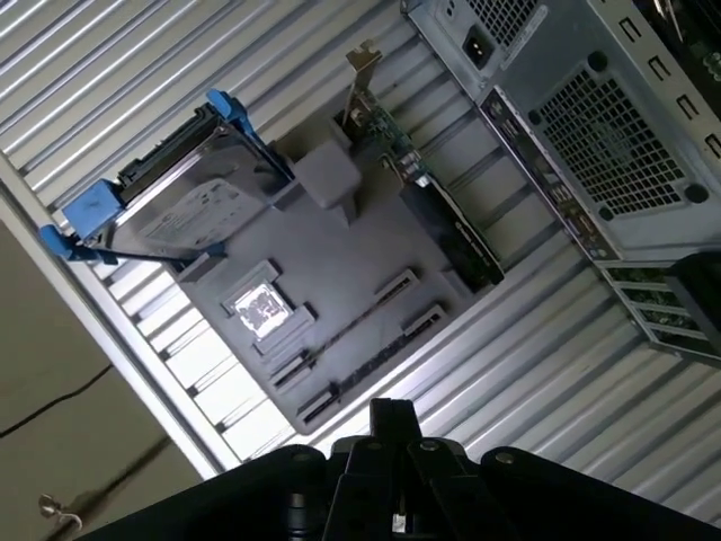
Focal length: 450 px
I want to know how far point x=456, y=153 is from the camera.
A. 54.4 cm B. 37.1 cm
Answer:
B
the depth at point x=72, y=461?
A. 73.5 cm B. 195.6 cm C. 119.9 cm D. 45.1 cm
Answer:
C
Camera-to-point x=446, y=379 range?
A. 37.5 cm B. 60.2 cm
Answer:
A
Point x=128, y=207 — depth?
A. 22.5 cm B. 45.0 cm
Answer:
A
Does point x=452, y=140 sit beyond the 16 cm mark from the camera?
A. Yes B. No
Answer:
A
Is point x=240, y=446 less than 80 cm out from the lens?
A. No B. Yes
Answer:
B
Along the viewing direction, how far away is point x=91, y=225?
A. 39.7 cm B. 72.1 cm C. 21.8 cm
Answer:
C
dist point x=128, y=207 to point x=91, y=225?
A. 1.9 cm B. 8.7 cm C. 3.2 cm D. 5.2 cm
Answer:
A
